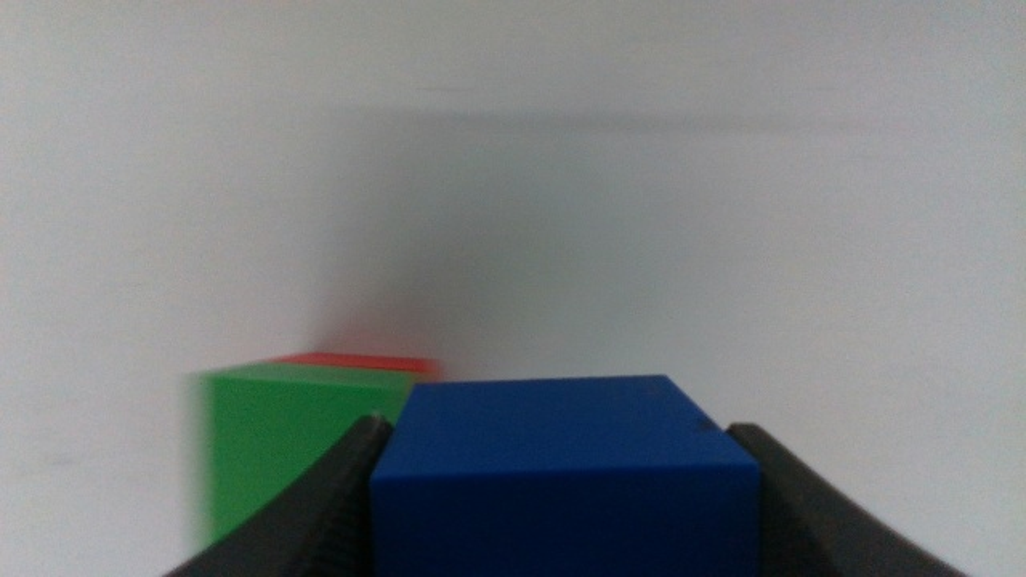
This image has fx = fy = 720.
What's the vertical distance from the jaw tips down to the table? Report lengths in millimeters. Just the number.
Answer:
162
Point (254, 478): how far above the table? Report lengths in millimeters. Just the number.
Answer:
103
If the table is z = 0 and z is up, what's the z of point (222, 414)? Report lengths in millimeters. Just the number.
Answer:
101
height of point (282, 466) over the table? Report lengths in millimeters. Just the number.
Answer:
103
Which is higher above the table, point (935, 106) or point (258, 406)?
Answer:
point (258, 406)
